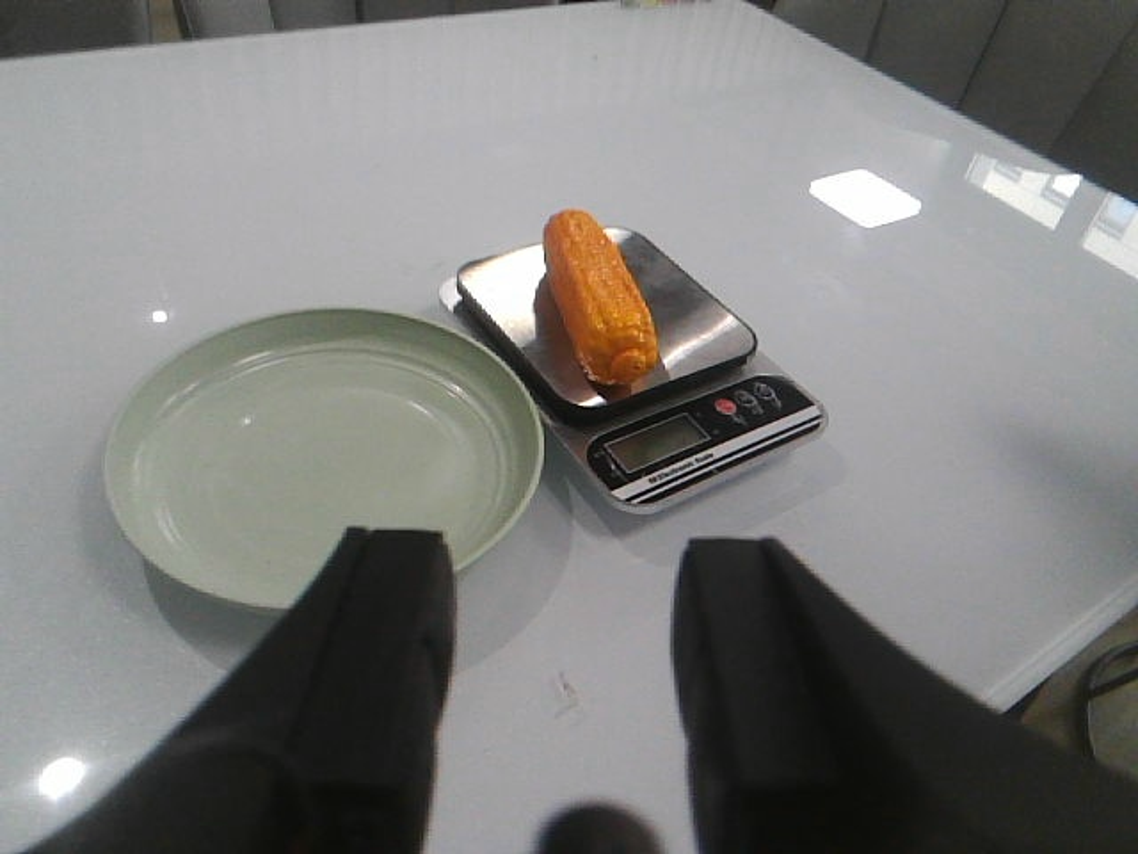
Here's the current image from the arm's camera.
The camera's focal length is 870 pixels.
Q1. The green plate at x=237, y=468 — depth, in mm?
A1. Maybe 418 mm.

